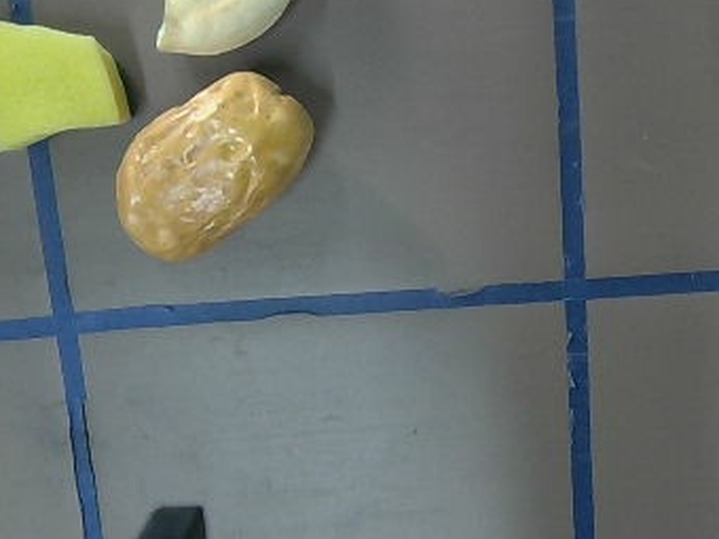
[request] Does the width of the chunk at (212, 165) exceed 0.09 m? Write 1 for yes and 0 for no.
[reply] 0
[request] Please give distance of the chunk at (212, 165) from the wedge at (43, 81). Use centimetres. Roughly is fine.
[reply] approx 9 cm
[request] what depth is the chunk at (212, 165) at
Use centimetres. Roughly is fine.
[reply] 40 cm, roughly.
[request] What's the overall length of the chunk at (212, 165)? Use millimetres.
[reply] Around 91 mm long.
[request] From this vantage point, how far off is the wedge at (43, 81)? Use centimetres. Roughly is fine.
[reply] Estimated at 41 cm.
